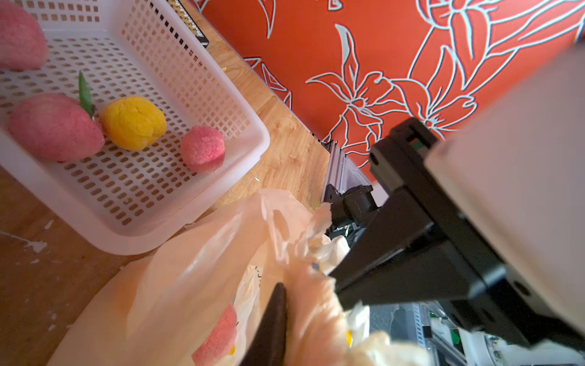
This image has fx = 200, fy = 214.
- How far is it from the yellow fruit at (x=132, y=122) over to the point at (x=333, y=296), in cm? A rough figure will do.
- 30 centimetres
- Which one's nearer, the yellow fruit at (x=132, y=122) or the point at (x=200, y=127)?
- the yellow fruit at (x=132, y=122)
- Please verify whether the lens is less than 200 centimetres from the point at (x=383, y=111).
- yes
- Quick one: depth of the point at (x=57, y=188), in cm? A rough figure will do.
- 16 centimetres
- The point at (x=75, y=148) and the point at (x=303, y=335): which is further from the camera?
- the point at (x=75, y=148)
- Quick one: depth of the point at (x=333, y=296), in cm? A rough figure will do.
- 8 centimetres
- How far off is the point at (x=170, y=87) from whoever took this picture, in cm? A rough figure will do.
- 36 centimetres
